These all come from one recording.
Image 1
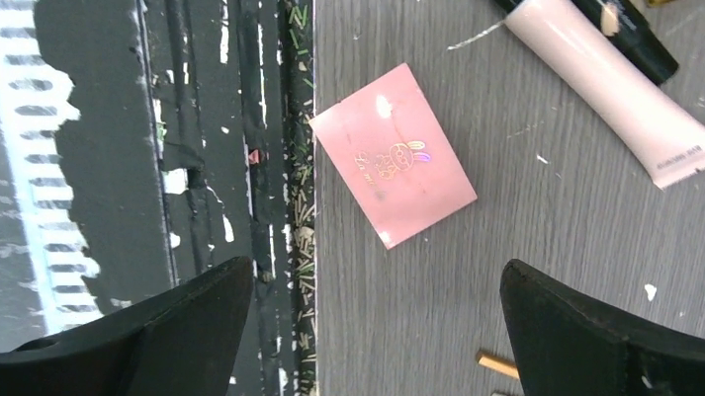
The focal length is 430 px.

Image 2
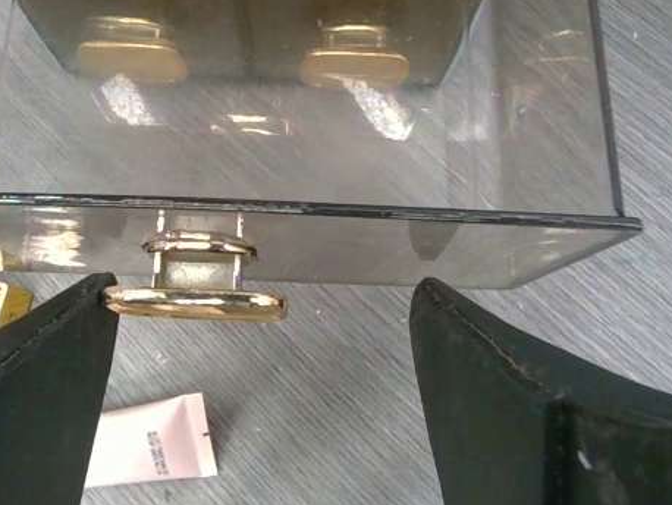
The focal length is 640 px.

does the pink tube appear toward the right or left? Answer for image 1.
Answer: right
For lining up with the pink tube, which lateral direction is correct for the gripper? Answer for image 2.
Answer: left
